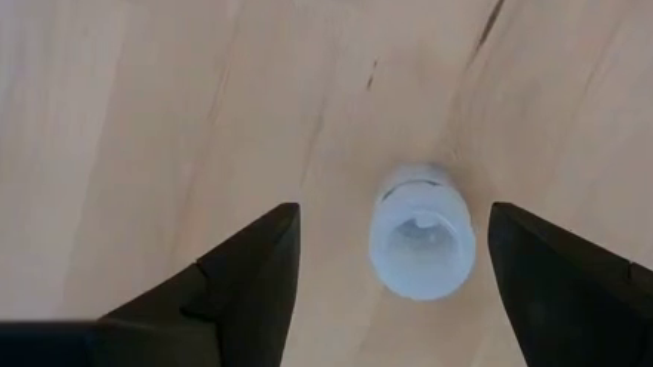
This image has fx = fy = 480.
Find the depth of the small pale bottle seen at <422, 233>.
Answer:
0.142 m from the camera.
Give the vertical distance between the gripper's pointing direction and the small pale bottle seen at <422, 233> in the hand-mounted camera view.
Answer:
Estimate: 0.017 m down.
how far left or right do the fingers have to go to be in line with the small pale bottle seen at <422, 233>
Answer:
Something like 0.012 m to the right.
